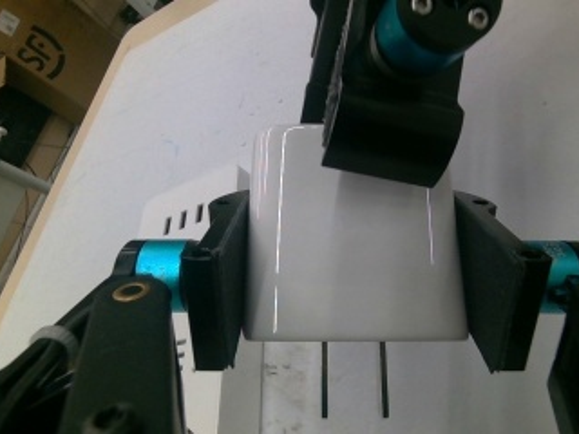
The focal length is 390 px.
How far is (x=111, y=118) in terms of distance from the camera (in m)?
0.48

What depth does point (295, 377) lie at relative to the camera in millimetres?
192

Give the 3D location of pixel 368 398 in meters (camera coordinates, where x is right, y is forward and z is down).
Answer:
(0.034, 0.168, 0.079)

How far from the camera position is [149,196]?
1.138 ft

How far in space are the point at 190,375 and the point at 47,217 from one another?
356 millimetres

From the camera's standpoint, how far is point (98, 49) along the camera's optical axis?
2.48 metres

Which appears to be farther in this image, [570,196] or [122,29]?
[122,29]

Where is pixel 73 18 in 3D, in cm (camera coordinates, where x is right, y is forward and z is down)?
(-126.4, 236.8, -116.2)

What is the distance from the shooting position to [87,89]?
7.949ft

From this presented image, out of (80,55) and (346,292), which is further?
(80,55)

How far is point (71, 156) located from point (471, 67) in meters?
0.47

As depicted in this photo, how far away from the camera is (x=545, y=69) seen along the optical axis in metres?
0.19

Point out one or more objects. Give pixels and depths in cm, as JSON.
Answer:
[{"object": "white charger block", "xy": [350, 245], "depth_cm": 7.9}]

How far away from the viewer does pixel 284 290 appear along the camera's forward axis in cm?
7.7

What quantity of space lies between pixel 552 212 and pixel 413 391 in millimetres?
95

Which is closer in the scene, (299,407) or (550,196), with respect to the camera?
(550,196)

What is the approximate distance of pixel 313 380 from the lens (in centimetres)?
18.5

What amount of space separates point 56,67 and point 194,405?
263.2 centimetres
